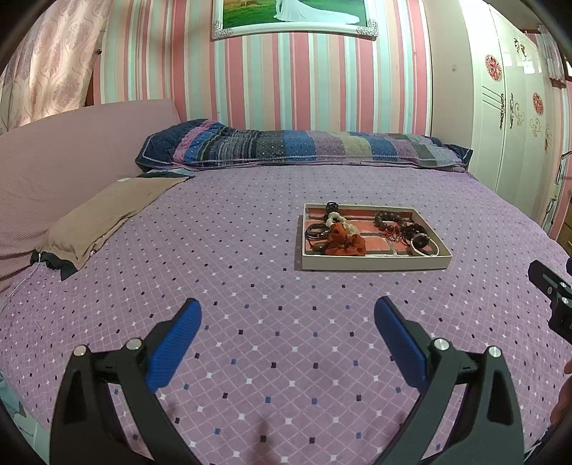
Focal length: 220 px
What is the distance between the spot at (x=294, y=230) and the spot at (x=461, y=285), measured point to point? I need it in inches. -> Roughly 16.5 inches.
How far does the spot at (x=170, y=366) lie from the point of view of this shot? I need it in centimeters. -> Roughly 7.1 centimeters.
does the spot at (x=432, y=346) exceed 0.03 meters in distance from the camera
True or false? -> True.
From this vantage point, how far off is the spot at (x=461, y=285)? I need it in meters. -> Roughly 0.341 meters.
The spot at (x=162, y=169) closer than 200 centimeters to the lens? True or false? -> True.
